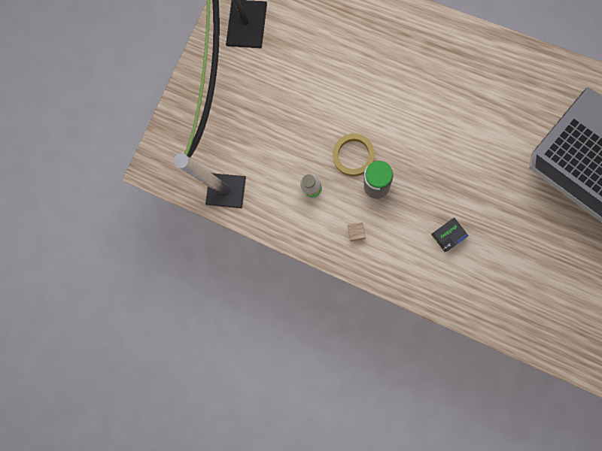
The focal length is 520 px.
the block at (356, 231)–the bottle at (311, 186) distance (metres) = 0.16
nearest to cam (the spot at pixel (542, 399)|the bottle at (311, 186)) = bottle at (311, 186)
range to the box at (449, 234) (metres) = 1.22
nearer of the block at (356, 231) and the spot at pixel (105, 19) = block at (356, 231)
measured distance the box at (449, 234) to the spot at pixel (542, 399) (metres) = 0.96
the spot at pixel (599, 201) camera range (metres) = 1.20
